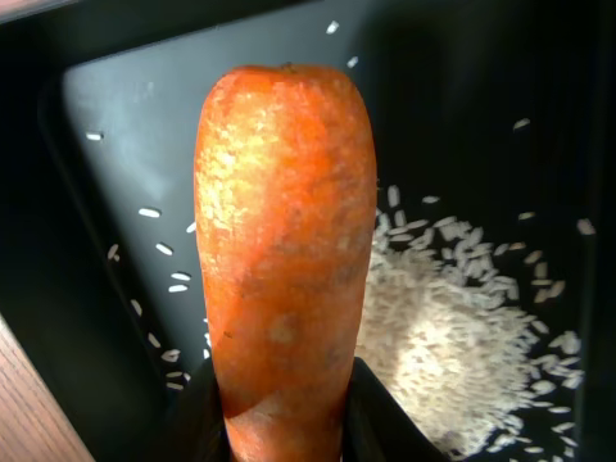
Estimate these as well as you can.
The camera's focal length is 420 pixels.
- How far does the camera sit from the spot at column 603, row 46?
- Close to 0.119 m.
- Please report the distance between the lens and the spot at column 105, row 49.
- 0.115 m or so.
- Which one's nearer, the spot at column 359, row 150 or the spot at column 496, row 73?
- I'd say the spot at column 359, row 150.
- farther from camera: the spot at column 358, row 212 than the spot at column 510, row 438?
- No
- distance from camera to the spot at column 372, row 438?
- 0.061 m.
- Checking: how far is the spot at column 510, row 438 from the spot at column 105, row 49?
- About 0.215 m.
- Give me the direct distance from the spot at column 358, row 212 to the spot at column 496, row 73.
- About 0.086 m.
